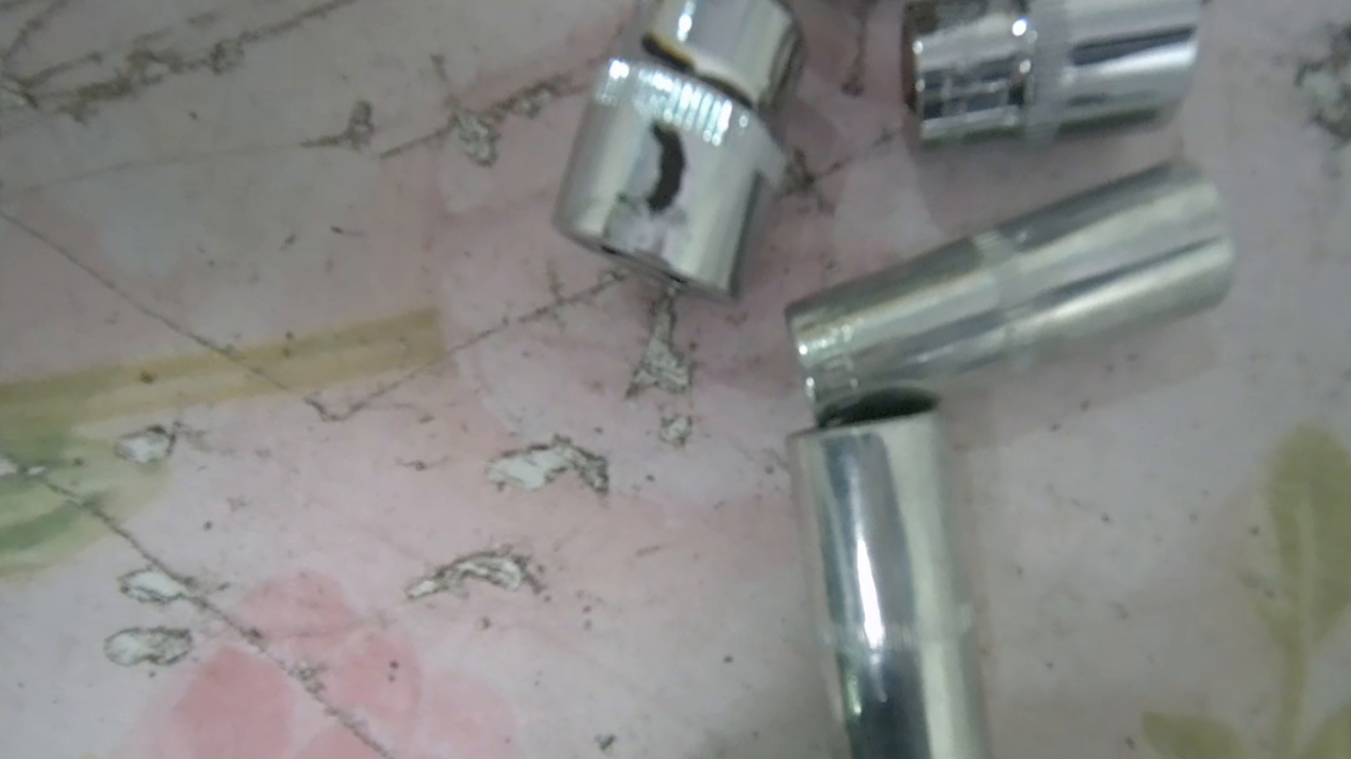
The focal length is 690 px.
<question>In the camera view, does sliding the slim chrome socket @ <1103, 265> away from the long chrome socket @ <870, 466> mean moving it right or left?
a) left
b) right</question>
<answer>b</answer>
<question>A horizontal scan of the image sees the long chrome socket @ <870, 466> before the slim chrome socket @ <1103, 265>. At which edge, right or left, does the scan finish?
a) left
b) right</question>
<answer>b</answer>
